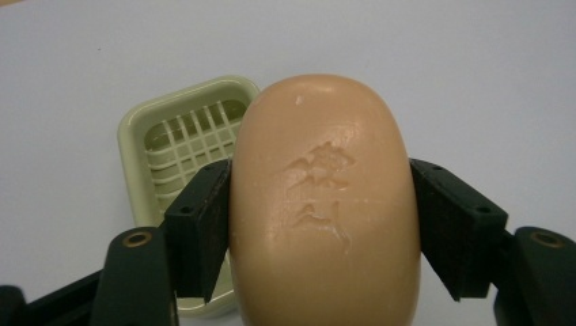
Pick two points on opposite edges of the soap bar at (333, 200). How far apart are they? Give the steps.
Physical span ≈ 5.2 cm
Edge pixels: (230, 200), (415, 200)
Span in the image = 415 - 230 = 185 px
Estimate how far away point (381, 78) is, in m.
0.220
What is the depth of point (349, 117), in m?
0.084
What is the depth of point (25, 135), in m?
0.201
